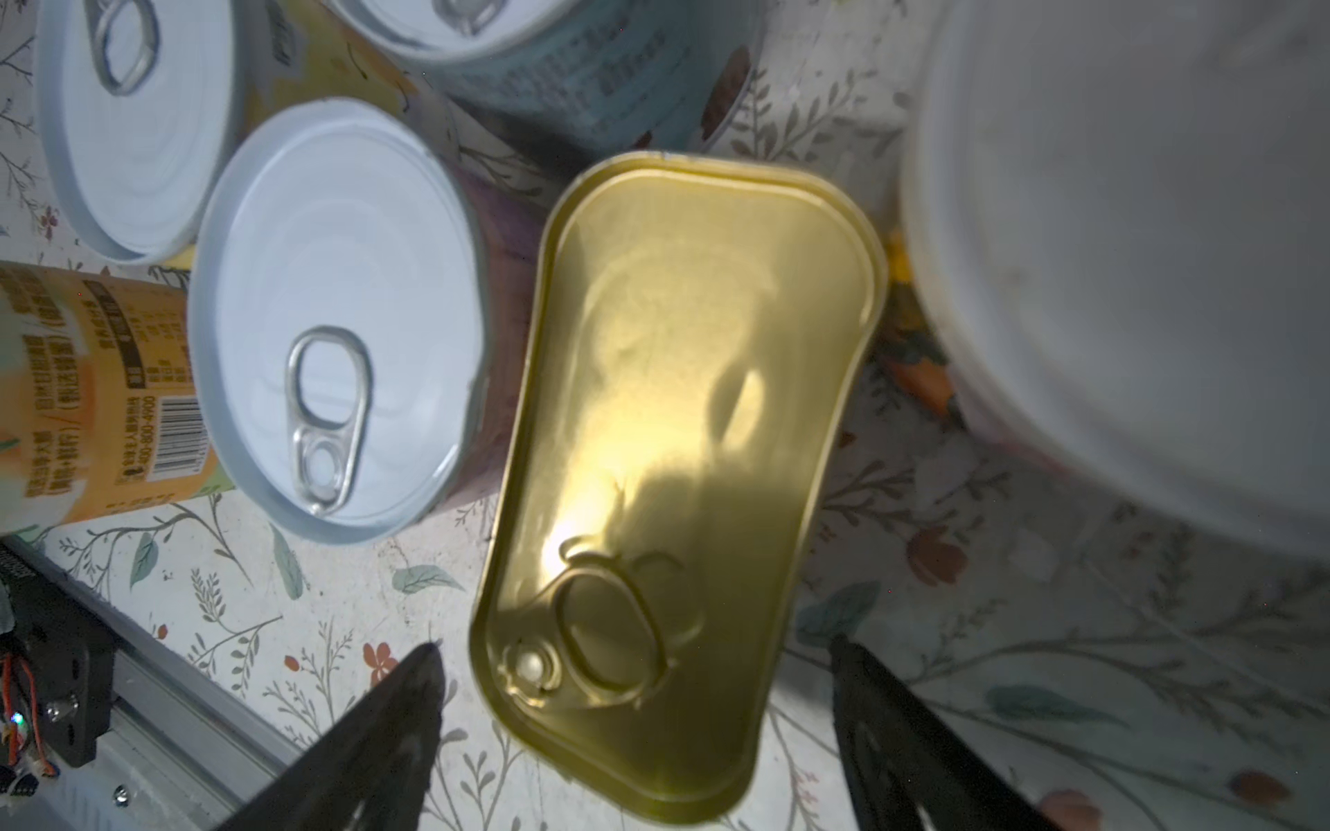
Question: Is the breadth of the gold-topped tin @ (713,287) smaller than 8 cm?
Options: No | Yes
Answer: Yes

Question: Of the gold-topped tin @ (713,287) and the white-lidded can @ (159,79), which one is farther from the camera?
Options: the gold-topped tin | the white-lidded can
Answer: the white-lidded can

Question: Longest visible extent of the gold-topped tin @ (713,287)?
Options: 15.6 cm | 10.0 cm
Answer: 10.0 cm

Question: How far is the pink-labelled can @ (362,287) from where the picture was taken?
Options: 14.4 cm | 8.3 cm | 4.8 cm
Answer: 8.3 cm

